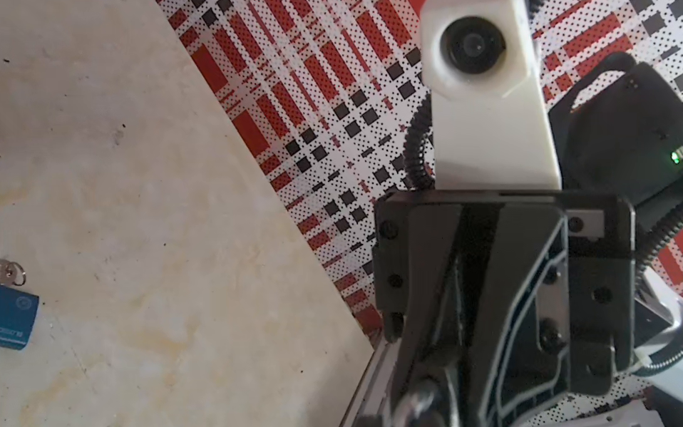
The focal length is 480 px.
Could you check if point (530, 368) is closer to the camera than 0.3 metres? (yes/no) Yes.
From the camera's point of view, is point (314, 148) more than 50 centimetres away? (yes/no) Yes.
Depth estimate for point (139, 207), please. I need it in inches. Around 20.4 inches.
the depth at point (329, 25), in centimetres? Around 69.0 centimetres.
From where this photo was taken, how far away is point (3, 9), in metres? Around 0.492 metres.
